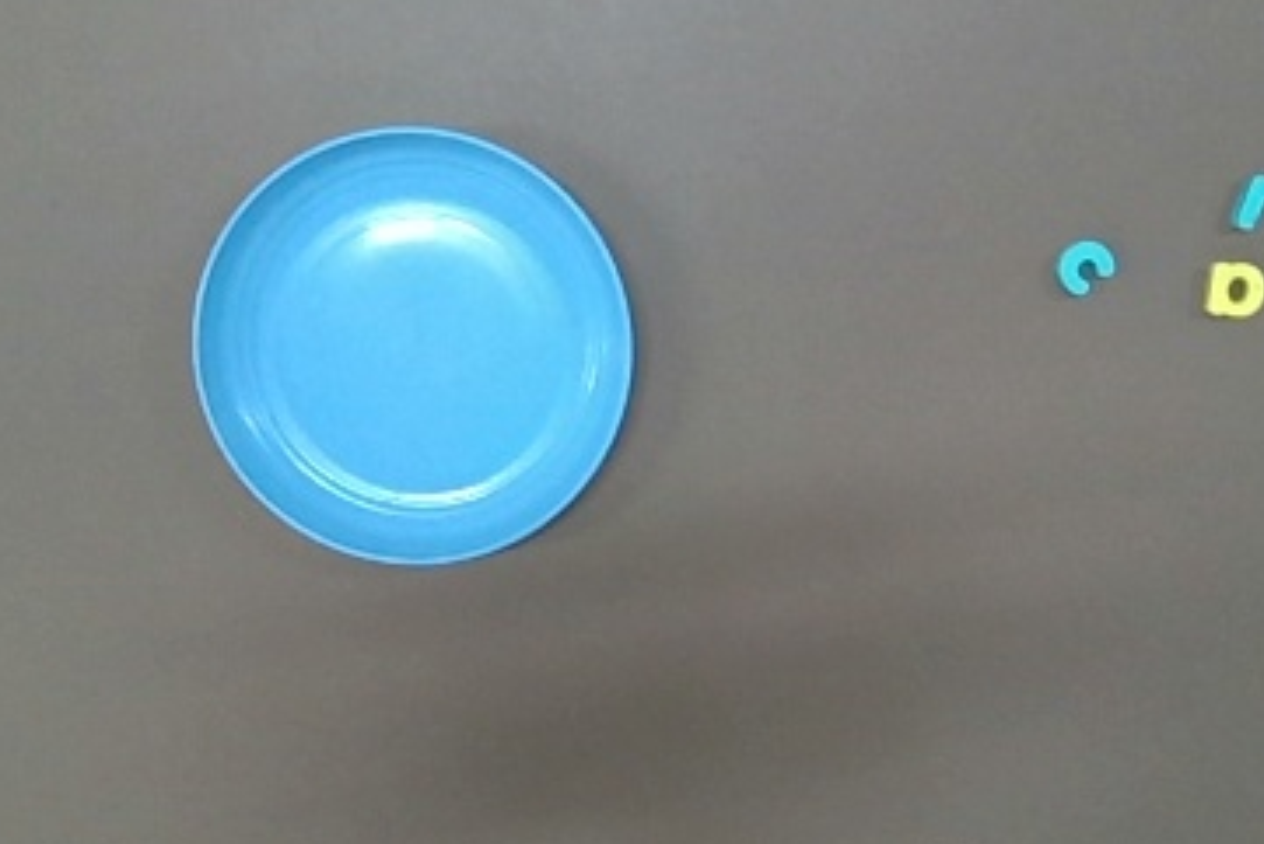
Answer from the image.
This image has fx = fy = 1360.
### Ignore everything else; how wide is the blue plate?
About 20.0 cm.

